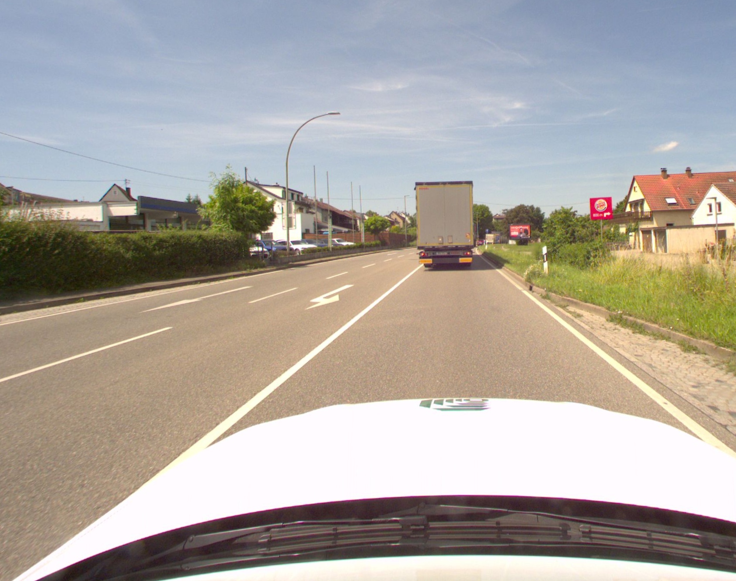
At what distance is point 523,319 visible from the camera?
756cm

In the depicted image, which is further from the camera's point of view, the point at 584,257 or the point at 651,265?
the point at 584,257

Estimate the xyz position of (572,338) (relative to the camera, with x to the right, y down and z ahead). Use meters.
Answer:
(3.11, 0.74, 6.08)

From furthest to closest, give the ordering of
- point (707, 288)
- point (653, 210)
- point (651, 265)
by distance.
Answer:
point (653, 210) > point (651, 265) > point (707, 288)

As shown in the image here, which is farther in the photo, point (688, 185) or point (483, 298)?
point (688, 185)

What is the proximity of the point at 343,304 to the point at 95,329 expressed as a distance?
4.54m

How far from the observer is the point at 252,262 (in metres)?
23.4

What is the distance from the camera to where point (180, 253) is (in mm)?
18660

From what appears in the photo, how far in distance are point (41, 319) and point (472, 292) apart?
9580 millimetres

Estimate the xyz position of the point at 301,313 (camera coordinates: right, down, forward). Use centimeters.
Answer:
(-125, 43, 915)

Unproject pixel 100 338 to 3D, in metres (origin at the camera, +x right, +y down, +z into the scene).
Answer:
(-4.20, 0.70, 7.99)

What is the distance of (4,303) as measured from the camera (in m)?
12.8

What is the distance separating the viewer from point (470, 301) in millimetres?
9964

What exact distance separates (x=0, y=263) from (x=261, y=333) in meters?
9.45

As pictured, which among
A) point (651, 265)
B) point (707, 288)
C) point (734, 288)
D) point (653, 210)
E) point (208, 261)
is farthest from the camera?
point (653, 210)

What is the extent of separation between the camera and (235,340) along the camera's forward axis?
276 inches

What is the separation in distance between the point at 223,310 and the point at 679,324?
29.5 feet

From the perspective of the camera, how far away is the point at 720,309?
5800 mm

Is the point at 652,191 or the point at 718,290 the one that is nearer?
the point at 718,290

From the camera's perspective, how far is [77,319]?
33.1 ft

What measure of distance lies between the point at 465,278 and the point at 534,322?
26.5 feet

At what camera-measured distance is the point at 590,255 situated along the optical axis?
1593 cm

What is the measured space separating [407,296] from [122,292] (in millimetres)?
9121
